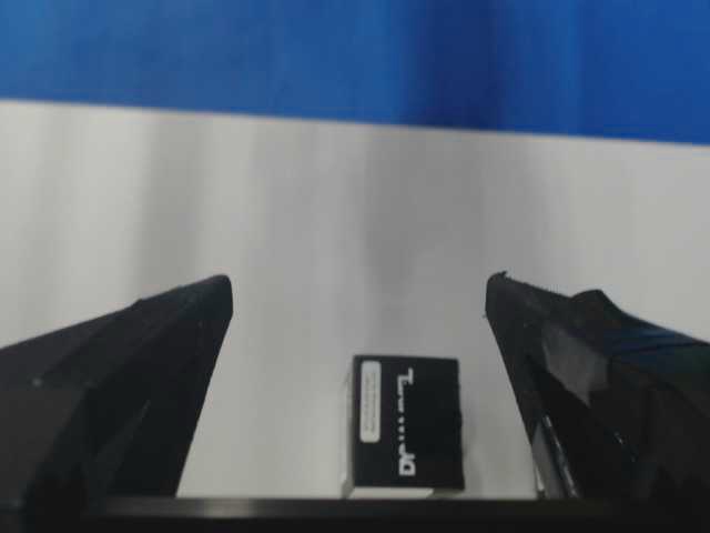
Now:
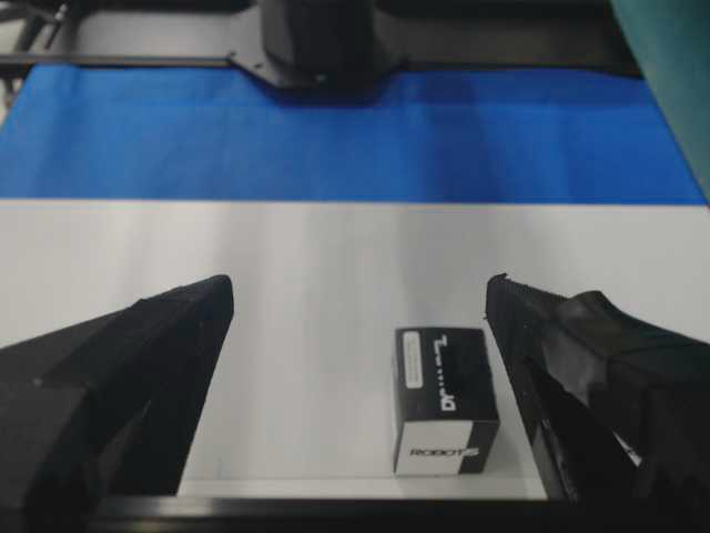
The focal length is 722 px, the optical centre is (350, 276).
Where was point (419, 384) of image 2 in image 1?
[376, 437]
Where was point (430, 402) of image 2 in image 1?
[387, 463]
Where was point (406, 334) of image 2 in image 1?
[365, 365]
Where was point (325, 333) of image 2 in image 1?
[273, 309]
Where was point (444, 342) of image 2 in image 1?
[409, 379]
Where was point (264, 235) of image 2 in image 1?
[205, 163]
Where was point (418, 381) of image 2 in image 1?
[375, 433]
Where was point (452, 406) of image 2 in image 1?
[411, 470]
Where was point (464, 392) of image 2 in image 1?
[427, 451]
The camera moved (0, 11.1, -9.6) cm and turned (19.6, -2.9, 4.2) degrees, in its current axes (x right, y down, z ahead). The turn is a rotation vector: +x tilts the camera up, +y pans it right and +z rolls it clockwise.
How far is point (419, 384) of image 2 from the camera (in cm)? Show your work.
In image 1: (376, 437)
Lens distortion: small
Corrected for the turn = (376, 437) rotated by (-19.6, 2.9, -4.2) degrees = (444, 727)
Parallax in y = 727 - 384 = 343 px
Pixels from centre = 727 - 276 = 451 px
Depth = (focal length * move down - pixels from centre * move ahead) / parallax = (722 * 11.1 - 451 * (-9.6)) / 343 = (8014.2 - (-4329.6)) / 343 = 12343.8 / 343 = 36.0 cm
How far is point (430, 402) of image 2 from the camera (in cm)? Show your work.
In image 1: (387, 463)
Lens distortion: small
Corrected for the turn = (387, 463) rotated by (-19.6, 2.9, -4.2) degrees = (460, 761)
Parallax in y = 761 - 402 = 359 px
Pixels from centre = 761 - 276 = 485 px
Depth = (focal length * move down - pixels from centre * move ahead) / parallax = (722 * 11.1 - 485 * (-9.6)) / 359 = (8014.2 - (-4656)) / 359 = 12670.2 / 359 = 35.3 cm
